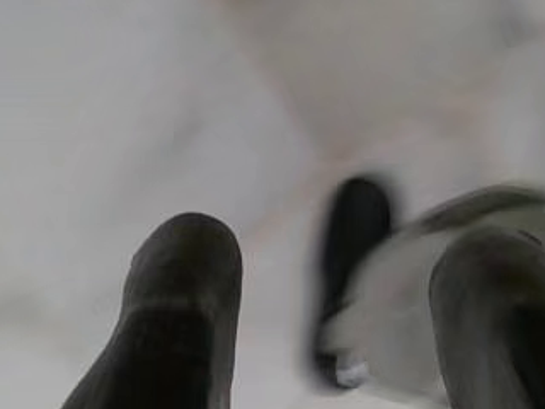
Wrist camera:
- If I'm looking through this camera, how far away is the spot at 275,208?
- 62.0 cm, roughly.
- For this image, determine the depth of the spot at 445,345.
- About 9.9 cm.
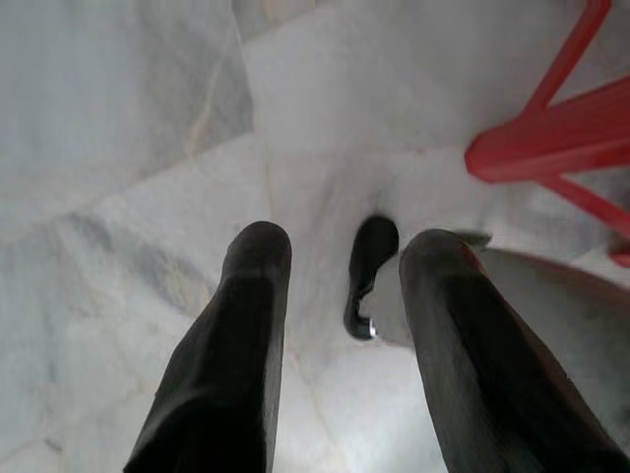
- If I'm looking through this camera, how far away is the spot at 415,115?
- 59.9 cm, roughly.
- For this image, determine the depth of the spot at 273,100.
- About 59.1 cm.
